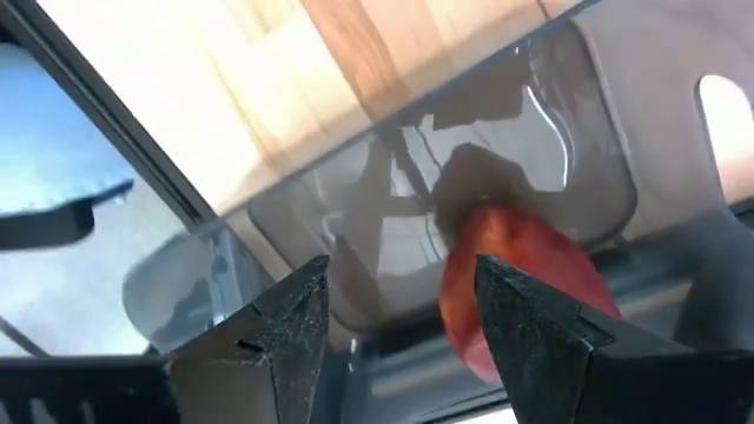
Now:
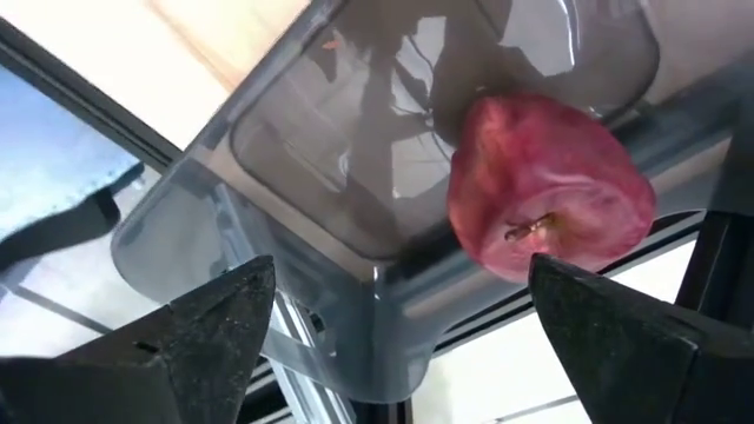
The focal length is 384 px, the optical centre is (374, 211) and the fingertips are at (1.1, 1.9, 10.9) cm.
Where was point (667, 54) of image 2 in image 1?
[642, 198]
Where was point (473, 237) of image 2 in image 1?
[458, 332]
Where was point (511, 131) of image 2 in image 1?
[509, 246]
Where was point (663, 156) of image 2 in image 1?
[633, 288]
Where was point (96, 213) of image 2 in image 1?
[68, 220]
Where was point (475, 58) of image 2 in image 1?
[481, 166]
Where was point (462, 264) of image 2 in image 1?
[440, 351]
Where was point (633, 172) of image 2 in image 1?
[606, 296]
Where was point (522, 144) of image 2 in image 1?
[517, 259]
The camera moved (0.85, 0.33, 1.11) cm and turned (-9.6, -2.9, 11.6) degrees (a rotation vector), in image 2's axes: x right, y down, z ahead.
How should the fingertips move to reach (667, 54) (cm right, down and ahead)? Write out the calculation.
Match in image 1: (642, 198)
Lens distortion: small
Corrected for the turn = (642, 198) rotated by (9.6, 2.9, -11.6) degrees = (666, 71)
Disparity in y = 71 − 54 = 17 px
Pixels from centre = 71 − 211 = -140 px
Depth = (focal length × move down − pixels from centre × move ahead) / disparity = (384 × 0.33 − (-140) × 1.11) / 17 = (126.72 − (-155.4)) / 17 = 282.12 / 17 = 16.6 cm
Right of the camera ≈ 12.9 cm
Down from the camera ≈ -6.9 cm
From the fingertips = (right, down, depth) − fingertips = (12.9, -6.9, 16.6) − (1.1, 1.9, 10.9) = (11.8, -8.8, 5.7) cm
Is that point where the fingertips would close? no
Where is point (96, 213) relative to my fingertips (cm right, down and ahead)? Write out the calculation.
Match in image 1: (68, 220)
Lens distortion: small
Corrected for the turn = (68, 220) rotated by (9.6, 2.9, -11.6) degrees = (101, 214)
Disparity in x = 101 − 96 = 5 px, too small to triangulate
Depth by eye ≈ 22.0 cm
Right of the camera ≈ -16.2 cm
Down from the camera ≈ 0.1 cm
From the fingertips = (right, down, depth) − fingertips = (-16.2, 0.1, 22.0) − (1.1, 1.9, 10.9) = (-17.3, -1.8, 11.1) cm
Is that point where the fingertips would close? no
